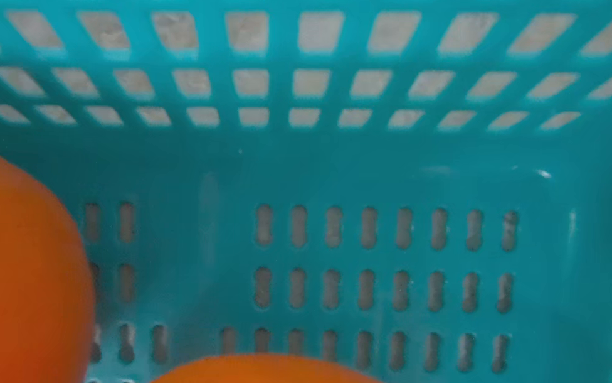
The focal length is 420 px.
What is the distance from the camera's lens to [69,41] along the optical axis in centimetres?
7.2

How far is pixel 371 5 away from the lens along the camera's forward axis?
6.7cm

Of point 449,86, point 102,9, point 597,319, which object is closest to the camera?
point 102,9

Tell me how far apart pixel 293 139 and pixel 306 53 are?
0.033m

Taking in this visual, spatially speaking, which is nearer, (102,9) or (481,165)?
(102,9)

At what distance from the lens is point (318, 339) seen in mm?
115

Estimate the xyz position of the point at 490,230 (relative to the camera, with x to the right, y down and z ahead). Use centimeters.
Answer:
(4.8, 1.0, 11.8)

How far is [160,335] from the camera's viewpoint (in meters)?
0.114

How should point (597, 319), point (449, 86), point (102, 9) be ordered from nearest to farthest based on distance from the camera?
point (102, 9) → point (449, 86) → point (597, 319)

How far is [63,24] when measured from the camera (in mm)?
68

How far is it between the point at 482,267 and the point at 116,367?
0.105 metres

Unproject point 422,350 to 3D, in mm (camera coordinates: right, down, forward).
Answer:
(32, 41, 117)

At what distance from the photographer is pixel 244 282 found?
0.374 ft

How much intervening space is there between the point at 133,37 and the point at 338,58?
3.6 cm

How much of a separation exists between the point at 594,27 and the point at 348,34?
37mm

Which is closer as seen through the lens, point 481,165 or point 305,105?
point 305,105

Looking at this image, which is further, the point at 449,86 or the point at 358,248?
the point at 358,248

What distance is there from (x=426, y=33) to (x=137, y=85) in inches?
2.20

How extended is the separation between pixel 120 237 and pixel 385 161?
7.5 cm

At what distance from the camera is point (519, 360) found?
120 millimetres

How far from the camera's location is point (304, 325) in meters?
0.115

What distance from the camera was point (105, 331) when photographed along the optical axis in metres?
0.111

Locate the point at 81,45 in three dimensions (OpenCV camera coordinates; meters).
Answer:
(-0.040, -0.024, 0.074)
